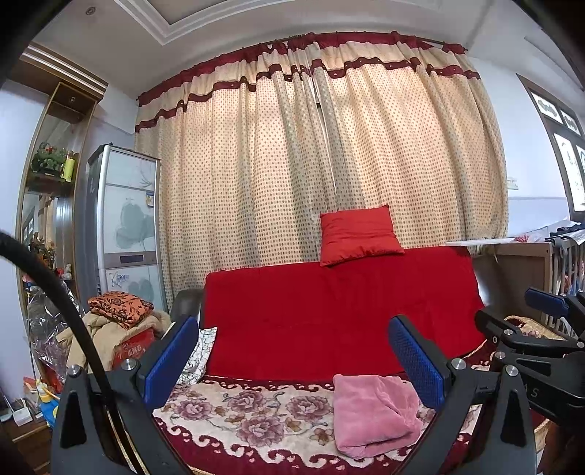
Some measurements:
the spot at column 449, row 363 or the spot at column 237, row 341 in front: spot at column 449, row 363
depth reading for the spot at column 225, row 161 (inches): 50.7
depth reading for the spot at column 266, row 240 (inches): 50.1
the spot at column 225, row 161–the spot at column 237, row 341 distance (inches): 41.1
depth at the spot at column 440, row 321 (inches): 29.4
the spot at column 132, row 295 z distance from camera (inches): 32.9
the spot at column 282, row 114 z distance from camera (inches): 48.2
